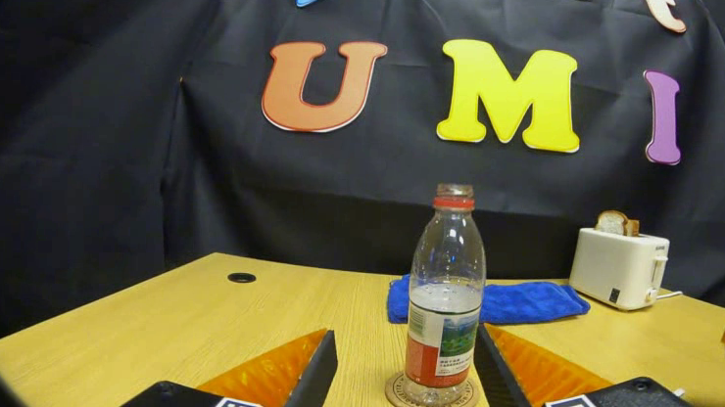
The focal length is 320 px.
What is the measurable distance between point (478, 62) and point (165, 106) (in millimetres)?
763

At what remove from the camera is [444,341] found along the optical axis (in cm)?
19.4

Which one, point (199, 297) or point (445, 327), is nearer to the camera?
point (445, 327)

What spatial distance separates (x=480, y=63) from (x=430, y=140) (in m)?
0.246

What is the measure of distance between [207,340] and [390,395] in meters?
0.213

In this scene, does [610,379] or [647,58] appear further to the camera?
[647,58]

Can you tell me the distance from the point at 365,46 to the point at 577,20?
23.42 inches

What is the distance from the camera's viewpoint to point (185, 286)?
1.424 ft

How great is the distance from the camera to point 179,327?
1.000 ft

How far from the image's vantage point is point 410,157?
0.614 metres

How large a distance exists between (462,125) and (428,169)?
0.431 feet

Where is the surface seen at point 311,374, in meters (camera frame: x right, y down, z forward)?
(-0.023, 0.075, 0.103)

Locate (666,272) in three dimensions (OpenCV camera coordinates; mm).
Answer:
(718, 198, 455)

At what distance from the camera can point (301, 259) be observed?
66.1 cm

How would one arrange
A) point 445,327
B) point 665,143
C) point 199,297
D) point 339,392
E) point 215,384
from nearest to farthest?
point 215,384
point 445,327
point 339,392
point 199,297
point 665,143

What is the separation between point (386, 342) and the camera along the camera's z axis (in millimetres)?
339

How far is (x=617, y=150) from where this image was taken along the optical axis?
0.534 meters

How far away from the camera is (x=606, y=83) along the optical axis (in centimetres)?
53.5

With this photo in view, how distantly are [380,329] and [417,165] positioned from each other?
37.1 centimetres

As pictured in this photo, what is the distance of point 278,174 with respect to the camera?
645mm

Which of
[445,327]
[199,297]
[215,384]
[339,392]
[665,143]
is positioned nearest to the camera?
[215,384]

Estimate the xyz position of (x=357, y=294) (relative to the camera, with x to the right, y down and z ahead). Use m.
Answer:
(-0.012, 0.172, 0.496)

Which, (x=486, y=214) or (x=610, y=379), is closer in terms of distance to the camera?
(x=610, y=379)
